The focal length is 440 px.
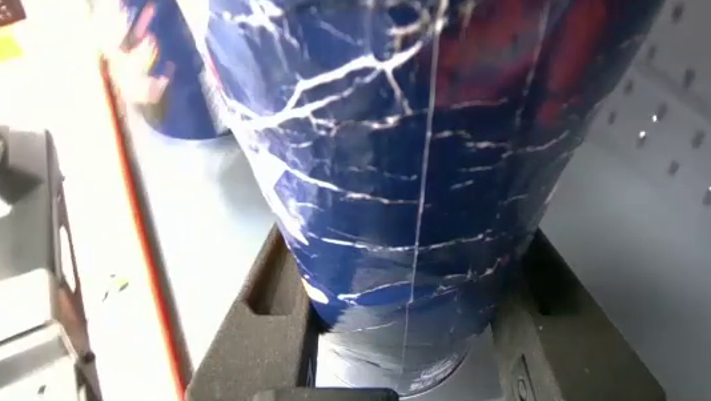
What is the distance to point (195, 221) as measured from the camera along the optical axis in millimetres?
272

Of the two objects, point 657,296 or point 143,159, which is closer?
point 657,296

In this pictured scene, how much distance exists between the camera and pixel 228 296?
0.240 m

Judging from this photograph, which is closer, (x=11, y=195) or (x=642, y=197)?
(x=642, y=197)

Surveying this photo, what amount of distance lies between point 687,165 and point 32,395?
0.487 m

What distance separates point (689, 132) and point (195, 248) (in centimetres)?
29.9

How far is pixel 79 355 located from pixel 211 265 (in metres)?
0.204

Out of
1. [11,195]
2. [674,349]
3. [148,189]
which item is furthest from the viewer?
[11,195]

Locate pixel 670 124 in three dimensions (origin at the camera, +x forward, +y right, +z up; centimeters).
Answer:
(25.4, 19.0, 4.6)

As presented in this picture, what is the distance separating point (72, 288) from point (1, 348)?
65 mm

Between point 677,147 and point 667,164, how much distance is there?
0.012m

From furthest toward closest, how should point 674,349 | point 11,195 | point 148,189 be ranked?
point 11,195 > point 148,189 > point 674,349

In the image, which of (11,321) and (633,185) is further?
(11,321)

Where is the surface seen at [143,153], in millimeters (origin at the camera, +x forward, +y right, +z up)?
(310, -149, 33)

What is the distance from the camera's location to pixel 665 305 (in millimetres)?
234

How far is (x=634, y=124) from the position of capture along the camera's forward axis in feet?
0.889

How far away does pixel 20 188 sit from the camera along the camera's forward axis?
43.3 cm

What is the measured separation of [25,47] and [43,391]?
20.92 inches

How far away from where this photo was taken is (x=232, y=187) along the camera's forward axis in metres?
0.286

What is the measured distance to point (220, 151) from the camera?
30.4 centimetres

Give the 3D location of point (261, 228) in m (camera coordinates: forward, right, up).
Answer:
(0.265, -0.056, -0.017)

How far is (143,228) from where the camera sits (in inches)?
10.67

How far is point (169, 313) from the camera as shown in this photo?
0.240m
